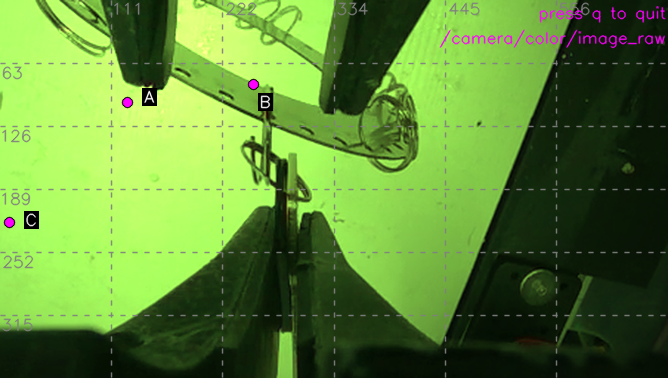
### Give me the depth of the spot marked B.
approximately 414 millimetres

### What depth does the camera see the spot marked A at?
approximately 412 millimetres

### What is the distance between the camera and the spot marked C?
approximately 434 millimetres

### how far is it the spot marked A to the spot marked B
approximately 83 millimetres

